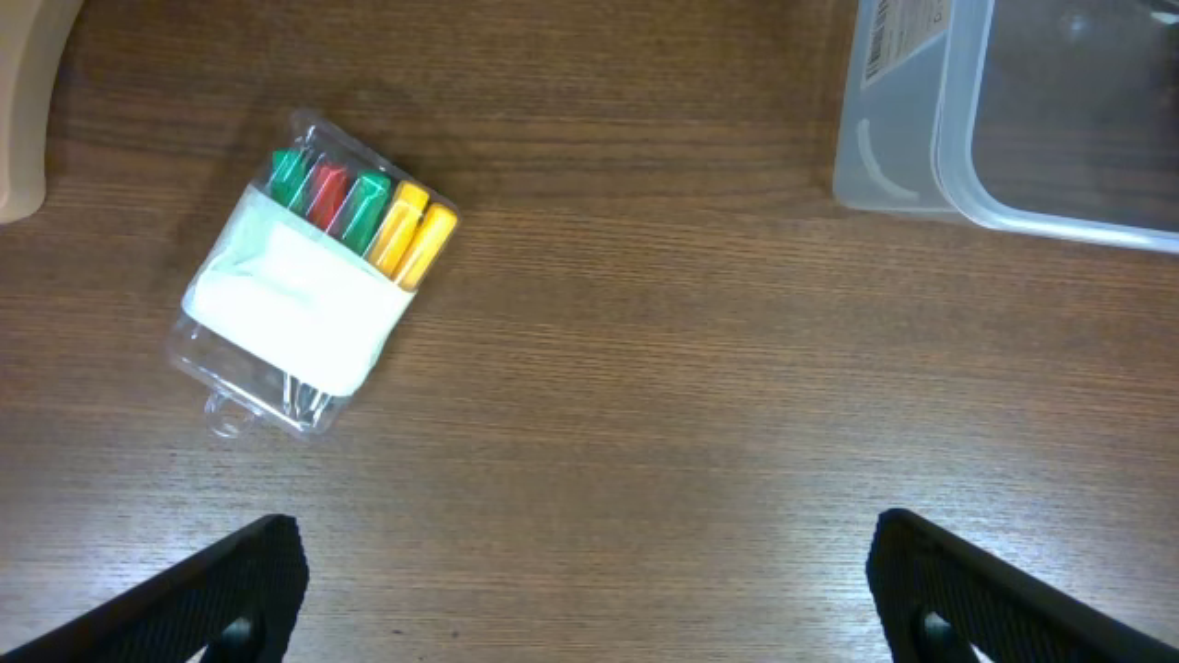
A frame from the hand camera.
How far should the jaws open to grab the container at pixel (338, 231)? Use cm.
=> Close to 6.9cm.
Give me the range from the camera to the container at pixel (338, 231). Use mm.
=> It's about 220mm away.
